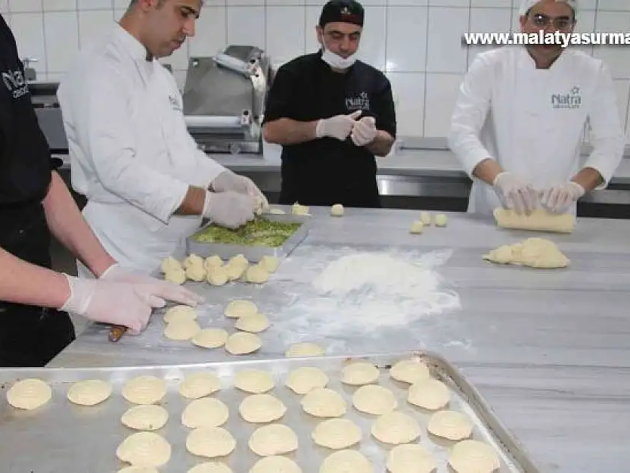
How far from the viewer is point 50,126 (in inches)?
139

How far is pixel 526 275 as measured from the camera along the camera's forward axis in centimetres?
179

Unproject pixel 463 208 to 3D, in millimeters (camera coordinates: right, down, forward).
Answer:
(810, -152, 3588)

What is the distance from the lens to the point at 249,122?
11.8 ft

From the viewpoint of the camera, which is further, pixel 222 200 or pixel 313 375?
pixel 222 200

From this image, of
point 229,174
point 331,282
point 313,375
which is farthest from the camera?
point 229,174

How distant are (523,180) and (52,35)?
10.1 ft

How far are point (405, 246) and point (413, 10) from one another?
2.26 metres

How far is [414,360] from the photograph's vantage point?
1149mm

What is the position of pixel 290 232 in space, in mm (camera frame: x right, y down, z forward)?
(-75, -12, 2012)

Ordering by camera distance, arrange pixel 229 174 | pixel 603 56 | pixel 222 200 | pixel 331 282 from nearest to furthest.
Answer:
pixel 331 282, pixel 222 200, pixel 229 174, pixel 603 56

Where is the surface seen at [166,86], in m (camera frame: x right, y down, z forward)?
(-0.53, -0.53, 2.30)

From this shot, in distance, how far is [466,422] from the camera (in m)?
1.00

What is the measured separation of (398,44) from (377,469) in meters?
3.30

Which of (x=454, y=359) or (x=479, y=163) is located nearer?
(x=454, y=359)

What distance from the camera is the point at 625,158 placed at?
374 cm

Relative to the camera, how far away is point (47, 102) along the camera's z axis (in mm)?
3545

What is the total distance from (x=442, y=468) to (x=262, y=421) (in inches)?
11.0

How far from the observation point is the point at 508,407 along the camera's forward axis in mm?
1101

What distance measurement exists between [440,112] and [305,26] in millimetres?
948

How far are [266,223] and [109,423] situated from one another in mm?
1186

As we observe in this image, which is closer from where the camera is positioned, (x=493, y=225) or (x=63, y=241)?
(x=63, y=241)

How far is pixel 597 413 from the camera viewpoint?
108 centimetres
